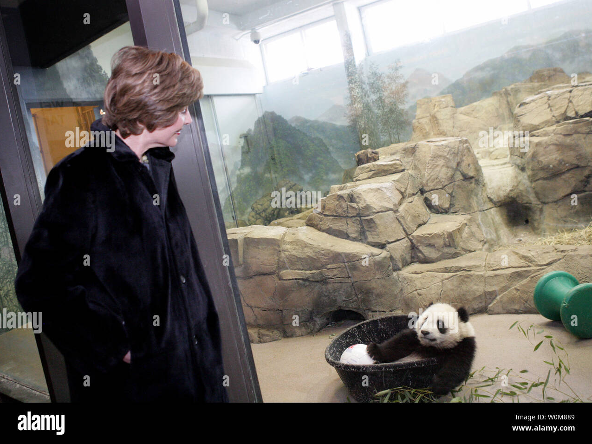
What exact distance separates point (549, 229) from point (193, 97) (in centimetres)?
146

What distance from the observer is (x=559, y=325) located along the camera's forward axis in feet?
5.60

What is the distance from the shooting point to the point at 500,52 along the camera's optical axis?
1659 mm

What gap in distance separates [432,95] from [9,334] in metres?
4.40

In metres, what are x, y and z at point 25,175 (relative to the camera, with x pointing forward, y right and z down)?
(2.75, -1.77, -0.31)

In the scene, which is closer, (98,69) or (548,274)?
(548,274)

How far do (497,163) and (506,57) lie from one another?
0.41 meters

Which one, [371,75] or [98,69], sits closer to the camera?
[371,75]

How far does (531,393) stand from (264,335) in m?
1.16

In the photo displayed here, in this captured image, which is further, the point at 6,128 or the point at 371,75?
the point at 6,128

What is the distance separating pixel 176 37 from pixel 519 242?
5.45 feet

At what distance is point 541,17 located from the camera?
5.21 feet

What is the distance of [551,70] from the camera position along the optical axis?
1616mm

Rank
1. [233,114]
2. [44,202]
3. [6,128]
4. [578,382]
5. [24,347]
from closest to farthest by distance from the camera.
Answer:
1. [44,202]
2. [578,382]
3. [233,114]
4. [6,128]
5. [24,347]

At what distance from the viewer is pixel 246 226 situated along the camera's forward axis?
2039 mm

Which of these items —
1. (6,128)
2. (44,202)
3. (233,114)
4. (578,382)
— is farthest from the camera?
(6,128)

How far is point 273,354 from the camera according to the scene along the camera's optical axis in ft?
6.66

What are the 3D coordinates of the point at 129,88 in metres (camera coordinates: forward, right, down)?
(1.26, -0.50, -0.40)

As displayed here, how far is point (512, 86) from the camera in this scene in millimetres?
1647

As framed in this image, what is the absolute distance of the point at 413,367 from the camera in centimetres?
176

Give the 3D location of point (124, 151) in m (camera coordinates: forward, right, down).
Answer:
(1.31, -0.54, -0.22)

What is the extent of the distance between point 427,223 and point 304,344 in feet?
2.66

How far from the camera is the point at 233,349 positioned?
1.89 meters
